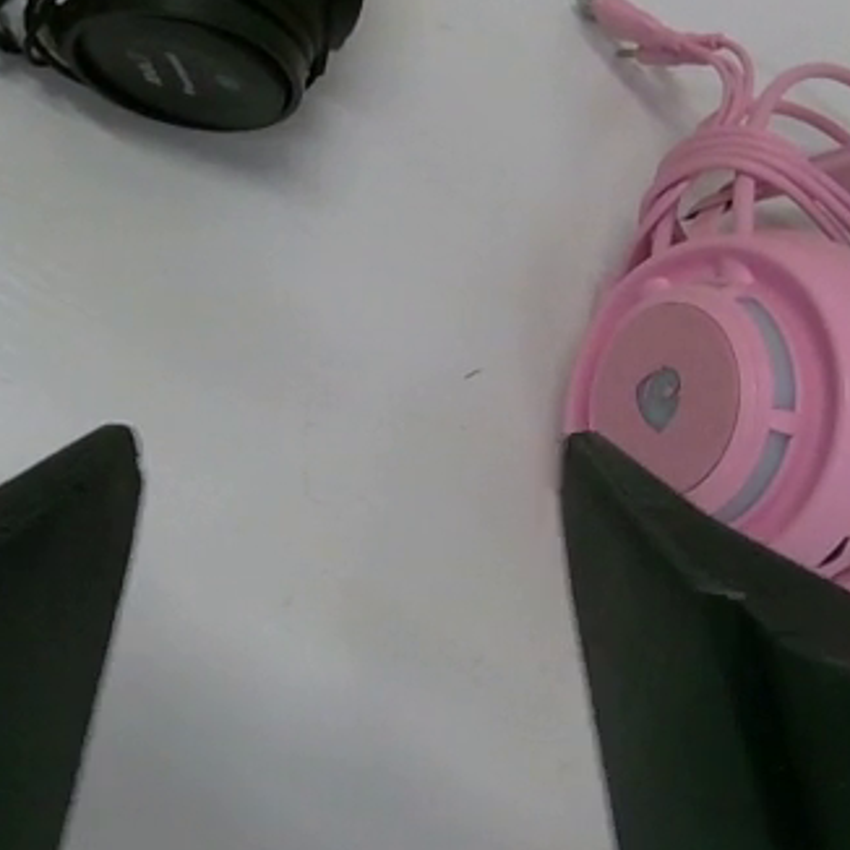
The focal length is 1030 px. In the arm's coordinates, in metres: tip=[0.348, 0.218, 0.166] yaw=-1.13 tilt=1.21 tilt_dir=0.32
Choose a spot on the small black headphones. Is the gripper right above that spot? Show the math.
Small black headphones: at (202, 22)
Where the gripper would land: (203, 551)
Offset right in the image: about -0.018 m
Offset up in the image: about 0.124 m
Image right, in the arm's axes = (cos(yaw), sin(yaw)) = (cos(-1.13), sin(-1.13)) = (0.427, -0.904)
Image up, in the arm's axes = (-sin(yaw), cos(yaw)) = (0.904, 0.427)
Move = offset right * image right + offset up * image up = -0.018 * (0.427, -0.904) + 0.124 * (0.904, 0.427) = (0.104, 0.069) m
Goal = tip + move = (0.348, 0.218) + (0.104, 0.069) = (0.452, 0.287) m
Distance to move = sqrt(0.104^2 + 0.069^2) = 0.125 m
Lined up (within 0.02 m)? 0.125 >= 0.02, so no
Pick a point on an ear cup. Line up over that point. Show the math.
Ear cup: at (754, 366)
Where the gripper would land: (203, 551)
Offset right in the image: about 0.121 m
Offset up in the image: about 0.040 m
Image right, in the arm's axes = (cos(yaw), sin(yaw)) = (cos(-1.13), sin(-1.13)) = (0.427, -0.904)
Image up, in the arm's axes = (-sin(yaw), cos(yaw)) = (0.904, 0.427)
Move = offset right * image right + offset up * image up = 0.121 * (0.427, -0.904) + 0.040 * (0.904, 0.427) = (0.088, -0.092) m
Goal = tip + move = (0.348, 0.218) + (0.088, -0.092) = (0.436, 0.126) m
Distance to move = sqrt(0.088^2 + (-0.092)^2) = 0.127 m
Lined up already (within 0.02 m)? 0.127 >= 0.02, so no
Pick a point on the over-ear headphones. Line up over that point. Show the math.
Over-ear headphones: at (817, 374)
Where the gripper would land: (203, 551)
Offset right in the image: about 0.134 m
Offset up in the image: about 0.038 m
Image right, in the arm's axes = (cos(yaw), sin(yaw)) = (cos(-1.13), sin(-1.13)) = (0.427, -0.904)
Image up, in the arm's axes = (-sin(yaw), cos(yaw)) = (0.904, 0.427)
Move = offset right * image right + offset up * image up = 0.134 * (0.427, -0.904) + 0.038 * (0.904, 0.427) = (0.092, -0.105) m
Goal = tip + move = (0.348, 0.218) + (0.092, -0.105) = (0.440, 0.113) m
Distance to move = sqrt(0.092^2 + (-0.105)^2) = 0.140 m
Lined up already (within 0.02 m)? 0.140 >= 0.02, so no
